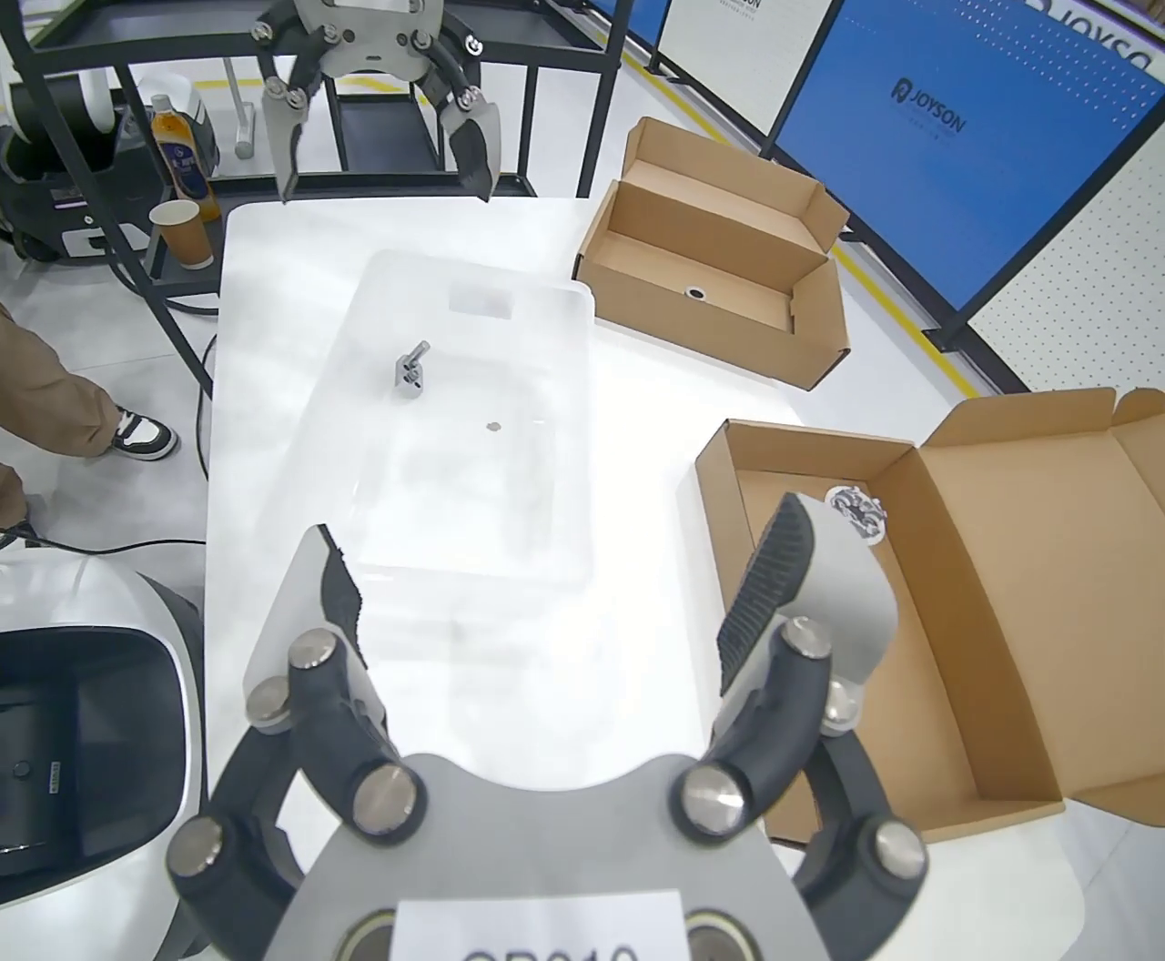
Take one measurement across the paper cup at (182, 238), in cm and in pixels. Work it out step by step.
Actual size ~ 12.5 cm
Edge pixels: (170, 200), (192, 269)
Size in the image = sqrt((192 - 170)**2 + (269 - 200)**2) = 72 px
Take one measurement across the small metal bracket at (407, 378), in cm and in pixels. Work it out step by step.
Actual size ~ 4.9 cm
Edge pixels: (405, 397), (413, 348)
Size in the image = sqrt((413 - 405)**2 + (397 - 348)**2) = 50 px
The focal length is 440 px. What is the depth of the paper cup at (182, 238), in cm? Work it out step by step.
Distance = focal length * actual size / size in the image = 440 * 12.5 / 72 = 76.4 cm
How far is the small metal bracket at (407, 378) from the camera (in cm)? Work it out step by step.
Distance = focal length * actual size / size in the image = 440 * 4.9 / 50 = 43.1 cm
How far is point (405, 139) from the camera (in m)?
1.81
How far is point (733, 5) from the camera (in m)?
2.07
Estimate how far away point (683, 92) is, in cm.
262.3
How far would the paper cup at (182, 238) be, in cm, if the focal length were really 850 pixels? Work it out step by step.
Distance = focal length * actual size / size in the image = 850 * 12.5 / 72 = 147.6 cm
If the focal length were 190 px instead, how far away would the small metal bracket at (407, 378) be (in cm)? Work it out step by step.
Distance = focal length * actual size / size in the image = 190 * 4.9 / 50 = 18.6 cm
